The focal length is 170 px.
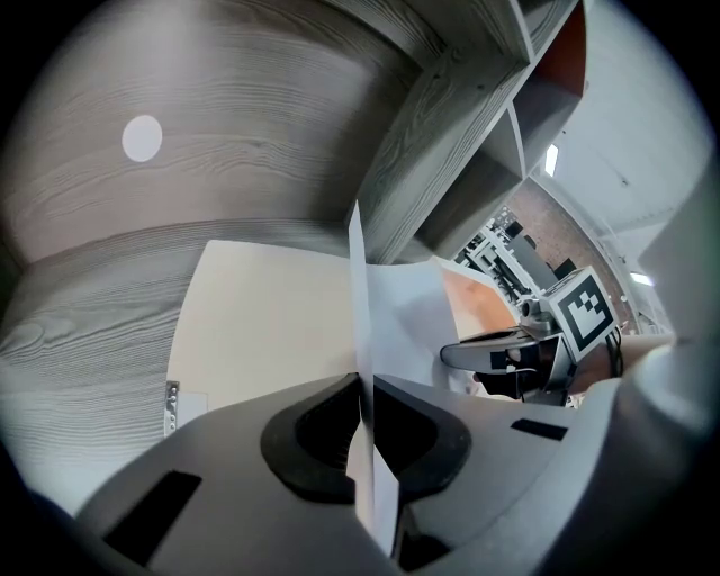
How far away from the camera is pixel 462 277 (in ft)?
0.920

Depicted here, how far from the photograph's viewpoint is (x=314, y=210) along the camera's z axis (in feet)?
0.853

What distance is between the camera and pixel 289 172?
19.1 cm

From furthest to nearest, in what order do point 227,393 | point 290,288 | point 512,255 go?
point 512,255, point 290,288, point 227,393

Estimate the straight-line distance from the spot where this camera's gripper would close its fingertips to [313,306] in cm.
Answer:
8.3

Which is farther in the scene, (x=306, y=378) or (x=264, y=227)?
(x=264, y=227)

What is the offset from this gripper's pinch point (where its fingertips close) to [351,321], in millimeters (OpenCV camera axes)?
(-15, -22, 62)

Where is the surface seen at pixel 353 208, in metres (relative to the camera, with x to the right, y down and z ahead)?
(-0.007, -0.146, 0.284)

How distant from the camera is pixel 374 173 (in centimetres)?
23.1

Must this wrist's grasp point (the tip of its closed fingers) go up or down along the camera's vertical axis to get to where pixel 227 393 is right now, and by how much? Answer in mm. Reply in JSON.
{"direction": "down", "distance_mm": 20}

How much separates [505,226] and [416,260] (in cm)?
245.7

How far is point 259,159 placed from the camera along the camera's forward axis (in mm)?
157

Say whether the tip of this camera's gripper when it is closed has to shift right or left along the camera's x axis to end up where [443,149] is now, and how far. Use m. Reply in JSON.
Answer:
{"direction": "right", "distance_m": 0.088}

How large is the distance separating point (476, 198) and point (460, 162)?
0.260 metres

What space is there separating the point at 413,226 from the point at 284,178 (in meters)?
0.184

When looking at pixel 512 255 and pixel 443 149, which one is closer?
pixel 443 149

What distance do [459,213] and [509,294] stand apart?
11.794 feet

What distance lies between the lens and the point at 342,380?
0.093 m

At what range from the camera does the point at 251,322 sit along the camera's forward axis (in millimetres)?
128

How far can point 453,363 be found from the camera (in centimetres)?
17.9

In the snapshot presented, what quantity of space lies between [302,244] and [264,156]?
4.85 inches

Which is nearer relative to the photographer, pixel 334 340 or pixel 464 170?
pixel 334 340

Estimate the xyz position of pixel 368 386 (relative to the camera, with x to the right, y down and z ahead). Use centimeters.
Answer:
(0.6, 5.8, 9.4)

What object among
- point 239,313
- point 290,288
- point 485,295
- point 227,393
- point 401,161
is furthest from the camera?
point 485,295

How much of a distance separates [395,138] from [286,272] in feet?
0.760

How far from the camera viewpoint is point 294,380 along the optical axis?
119 mm

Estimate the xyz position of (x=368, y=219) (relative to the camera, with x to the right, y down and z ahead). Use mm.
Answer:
(17, -114, 260)
